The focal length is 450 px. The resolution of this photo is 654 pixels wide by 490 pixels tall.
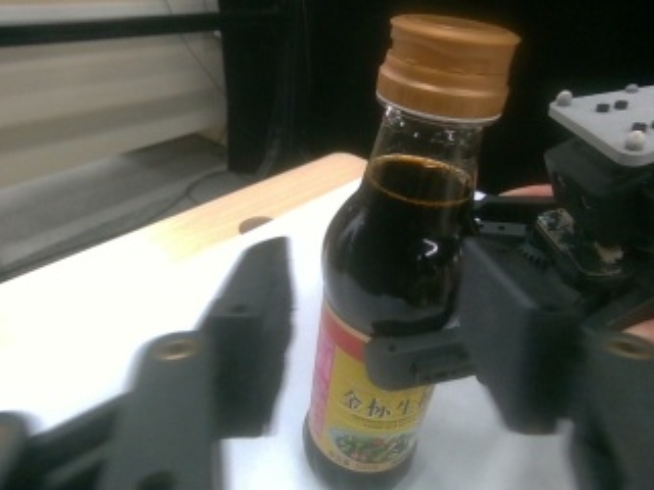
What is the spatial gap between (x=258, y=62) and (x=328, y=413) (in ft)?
4.566

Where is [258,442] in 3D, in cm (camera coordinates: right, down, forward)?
(-4.2, 12.2, 27.3)

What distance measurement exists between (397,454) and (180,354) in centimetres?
18.9

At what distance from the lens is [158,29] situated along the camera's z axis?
105.0 cm

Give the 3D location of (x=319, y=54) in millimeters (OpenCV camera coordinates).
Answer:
(-19, -543, 1259)

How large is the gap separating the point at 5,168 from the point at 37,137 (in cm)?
12.5

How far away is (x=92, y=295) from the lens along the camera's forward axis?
391 millimetres

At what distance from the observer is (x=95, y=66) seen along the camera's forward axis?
1355mm

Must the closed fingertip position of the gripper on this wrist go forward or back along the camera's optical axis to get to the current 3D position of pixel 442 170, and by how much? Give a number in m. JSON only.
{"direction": "forward", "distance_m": 0.030}

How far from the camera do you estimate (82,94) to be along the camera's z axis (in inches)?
53.68

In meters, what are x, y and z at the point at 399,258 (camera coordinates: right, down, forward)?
(0.026, 0.005, 0.156)

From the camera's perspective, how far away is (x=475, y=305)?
93 mm

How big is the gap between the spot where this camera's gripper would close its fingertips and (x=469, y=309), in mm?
27

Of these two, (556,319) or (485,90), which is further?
(485,90)

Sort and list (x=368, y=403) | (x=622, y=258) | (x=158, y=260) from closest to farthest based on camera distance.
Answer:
(x=622, y=258)
(x=368, y=403)
(x=158, y=260)

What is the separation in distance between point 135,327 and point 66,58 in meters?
1.274

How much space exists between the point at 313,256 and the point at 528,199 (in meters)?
0.249

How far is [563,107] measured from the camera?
6.63 inches

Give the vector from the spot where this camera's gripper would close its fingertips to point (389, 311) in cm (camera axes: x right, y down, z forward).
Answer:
(1.2, 1.7, 5.0)

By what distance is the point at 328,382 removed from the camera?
7.98 inches

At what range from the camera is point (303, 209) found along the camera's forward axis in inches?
19.91

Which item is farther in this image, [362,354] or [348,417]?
[348,417]

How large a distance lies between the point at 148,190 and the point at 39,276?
4.922 feet

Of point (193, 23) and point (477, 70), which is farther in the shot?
point (193, 23)

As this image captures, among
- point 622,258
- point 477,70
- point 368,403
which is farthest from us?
point 368,403

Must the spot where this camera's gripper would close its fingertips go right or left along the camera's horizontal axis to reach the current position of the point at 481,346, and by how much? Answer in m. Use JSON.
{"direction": "right", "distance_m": 0.020}

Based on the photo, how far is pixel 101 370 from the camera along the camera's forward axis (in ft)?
0.998
